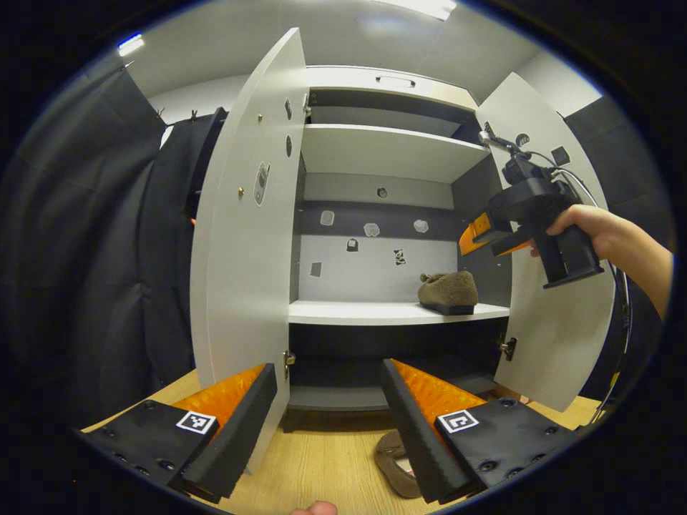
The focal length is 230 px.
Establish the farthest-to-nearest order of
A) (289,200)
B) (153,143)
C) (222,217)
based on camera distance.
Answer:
(153,143)
(289,200)
(222,217)

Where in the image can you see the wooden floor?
(329, 465)

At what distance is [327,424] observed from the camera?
40.8 cm

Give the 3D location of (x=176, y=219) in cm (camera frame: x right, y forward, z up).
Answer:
(-72.0, 79.3, 19.1)

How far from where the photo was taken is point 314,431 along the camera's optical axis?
0.377 m

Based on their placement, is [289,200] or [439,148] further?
[439,148]

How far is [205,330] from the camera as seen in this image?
5.06 inches

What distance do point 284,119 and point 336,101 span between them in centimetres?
42.2

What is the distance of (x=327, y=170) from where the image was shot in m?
0.719

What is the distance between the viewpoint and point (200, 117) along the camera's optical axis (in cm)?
84.5

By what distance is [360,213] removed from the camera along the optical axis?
723 mm

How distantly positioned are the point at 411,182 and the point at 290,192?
0.503m

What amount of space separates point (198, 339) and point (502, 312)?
530 millimetres

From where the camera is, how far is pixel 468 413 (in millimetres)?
63

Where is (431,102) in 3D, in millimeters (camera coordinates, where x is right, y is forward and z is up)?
(275, 504, 527)

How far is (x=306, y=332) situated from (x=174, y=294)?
2.146 feet

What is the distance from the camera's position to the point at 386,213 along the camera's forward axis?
28.49 inches

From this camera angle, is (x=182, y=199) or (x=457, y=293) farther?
(x=182, y=199)
